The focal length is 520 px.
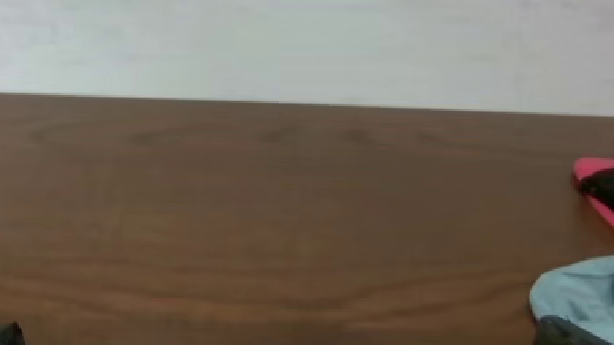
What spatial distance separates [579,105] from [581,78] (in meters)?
0.04

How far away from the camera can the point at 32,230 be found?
37.8 centimetres

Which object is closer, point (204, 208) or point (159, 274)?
point (159, 274)

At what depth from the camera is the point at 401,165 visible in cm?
50.7

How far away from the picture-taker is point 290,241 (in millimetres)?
394

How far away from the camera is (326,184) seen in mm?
465

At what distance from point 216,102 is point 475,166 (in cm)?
29.7

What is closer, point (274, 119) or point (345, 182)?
point (345, 182)

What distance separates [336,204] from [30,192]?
260mm

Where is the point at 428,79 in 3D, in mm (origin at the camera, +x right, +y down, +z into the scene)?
(140, -108, 611)

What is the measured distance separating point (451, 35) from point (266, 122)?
0.23 metres

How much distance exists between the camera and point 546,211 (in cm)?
45.5

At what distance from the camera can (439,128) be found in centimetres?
58.4

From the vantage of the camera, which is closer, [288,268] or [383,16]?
[288,268]

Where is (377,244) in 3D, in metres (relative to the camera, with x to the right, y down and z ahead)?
(0.053, 0.055, 0.398)

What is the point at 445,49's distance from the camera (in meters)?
0.59

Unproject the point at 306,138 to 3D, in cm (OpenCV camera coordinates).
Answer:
(-0.2, -3.6, 53.9)

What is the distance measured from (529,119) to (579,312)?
34.3cm

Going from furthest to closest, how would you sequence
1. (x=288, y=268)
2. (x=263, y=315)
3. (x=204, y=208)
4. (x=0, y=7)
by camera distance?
(x=0, y=7) > (x=204, y=208) > (x=288, y=268) > (x=263, y=315)

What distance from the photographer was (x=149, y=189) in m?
0.44

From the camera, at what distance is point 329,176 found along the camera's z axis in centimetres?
47.9

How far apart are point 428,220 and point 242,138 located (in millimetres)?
207

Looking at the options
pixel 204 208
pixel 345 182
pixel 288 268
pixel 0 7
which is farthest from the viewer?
pixel 0 7
